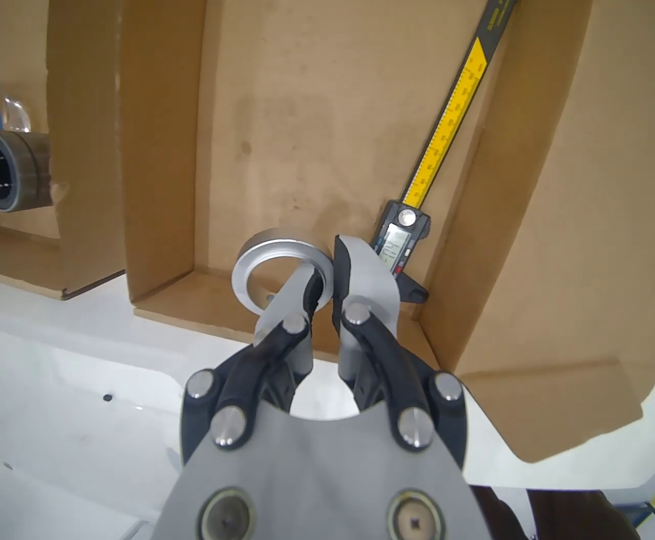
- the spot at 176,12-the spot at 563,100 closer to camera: the spot at 563,100
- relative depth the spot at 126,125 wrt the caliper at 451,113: -2.9 centimetres
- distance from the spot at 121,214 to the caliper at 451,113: 21.2 centimetres
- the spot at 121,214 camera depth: 13.6 centimetres
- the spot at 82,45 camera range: 12.3 centimetres
